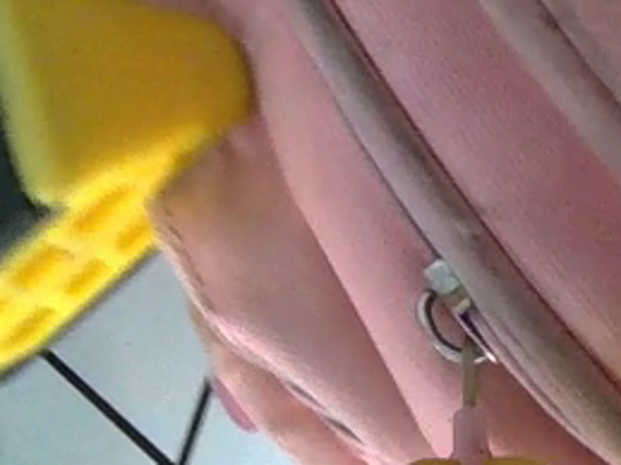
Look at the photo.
Input: What distance is point (20, 178) from the camera at?
Output: 0.127 m
Input: depth from camera for point (113, 365)
Output: 0.282 m
Input: Distance of point (221, 221) from the lens?
Output: 0.159 m
